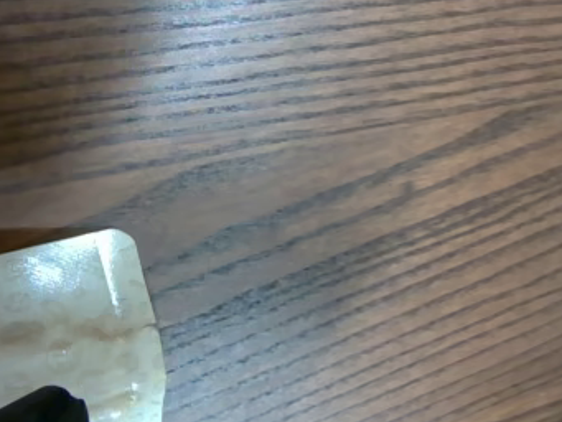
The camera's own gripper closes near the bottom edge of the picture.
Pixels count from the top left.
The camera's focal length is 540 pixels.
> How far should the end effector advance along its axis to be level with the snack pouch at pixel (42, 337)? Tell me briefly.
The snack pouch at pixel (42, 337): 3.2 cm.
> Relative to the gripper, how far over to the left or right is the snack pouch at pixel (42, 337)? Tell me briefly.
Close to 7.0 cm left.
